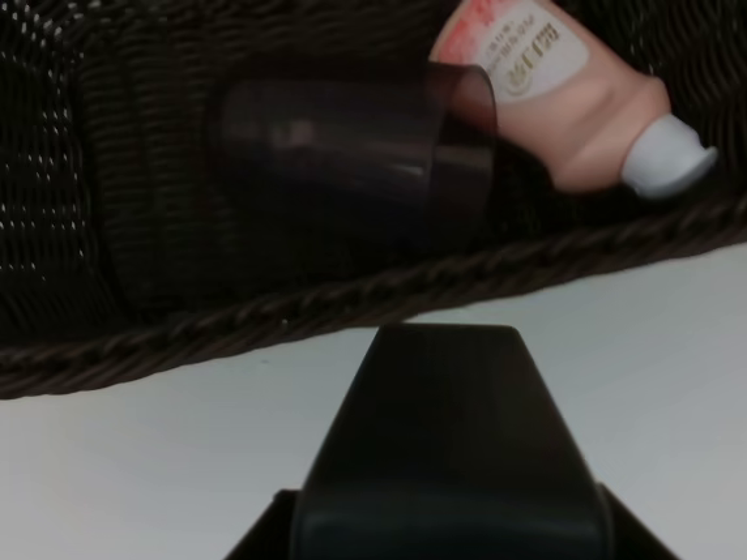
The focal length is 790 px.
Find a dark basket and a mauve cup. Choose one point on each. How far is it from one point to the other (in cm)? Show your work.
Dark basket: pixel (135, 274), depth ≈ 30.8 cm
Mauve cup: pixel (372, 150), depth ≈ 24.5 cm
Offset in the image plane ≈ 10.2 cm
Depth offset = 30.8 - 24.5 = 6.3 cm
Straight-line distance = √(offset in the image plane² + depth offset²) = √(10.2² + 6.3²) = 12.0 cm
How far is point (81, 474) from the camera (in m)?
0.33
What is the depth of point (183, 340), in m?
0.23
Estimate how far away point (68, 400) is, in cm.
32.9
